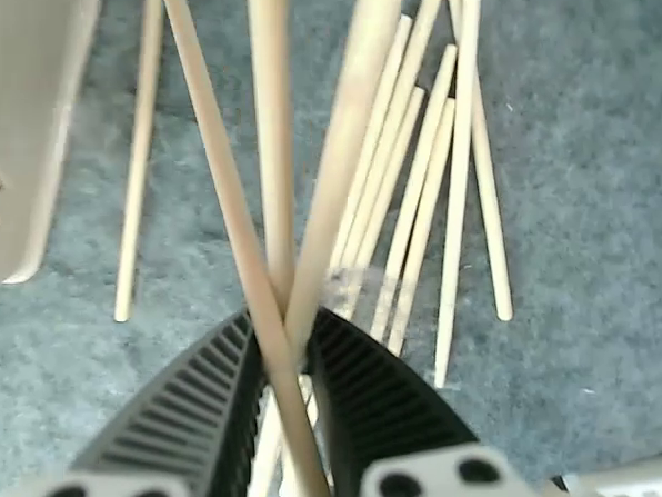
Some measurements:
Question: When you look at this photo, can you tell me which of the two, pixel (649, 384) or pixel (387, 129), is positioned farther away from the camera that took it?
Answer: Pixel (649, 384).

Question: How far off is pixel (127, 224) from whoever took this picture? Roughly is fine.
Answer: 192 mm.

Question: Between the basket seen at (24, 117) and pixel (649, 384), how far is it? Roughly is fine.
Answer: 263 mm.

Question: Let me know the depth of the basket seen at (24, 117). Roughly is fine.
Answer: 177 mm.

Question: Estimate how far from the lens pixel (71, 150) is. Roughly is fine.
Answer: 181 mm.

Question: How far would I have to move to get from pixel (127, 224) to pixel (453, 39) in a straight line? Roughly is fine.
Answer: 135 mm.

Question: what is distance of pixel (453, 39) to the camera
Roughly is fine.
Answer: 168 mm.

